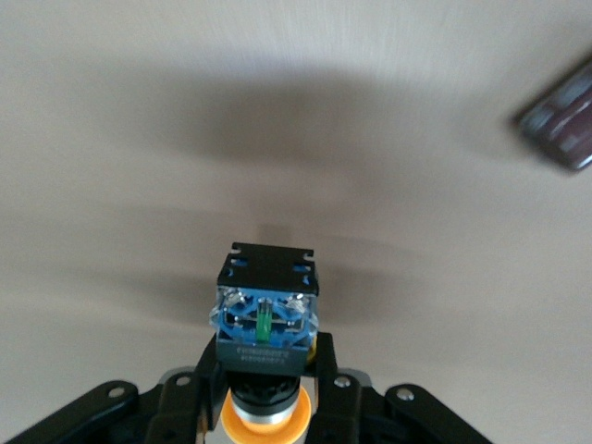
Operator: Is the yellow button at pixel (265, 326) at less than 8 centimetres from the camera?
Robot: No.
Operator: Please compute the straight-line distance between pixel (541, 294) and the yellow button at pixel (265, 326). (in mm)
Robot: 144 millimetres.
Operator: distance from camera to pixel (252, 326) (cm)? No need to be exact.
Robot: 13 centimetres.
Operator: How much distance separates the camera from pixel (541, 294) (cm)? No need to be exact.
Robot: 18 centimetres.
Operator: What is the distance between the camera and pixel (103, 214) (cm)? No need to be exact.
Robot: 17 centimetres.
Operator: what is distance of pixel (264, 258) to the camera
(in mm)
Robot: 143 millimetres.
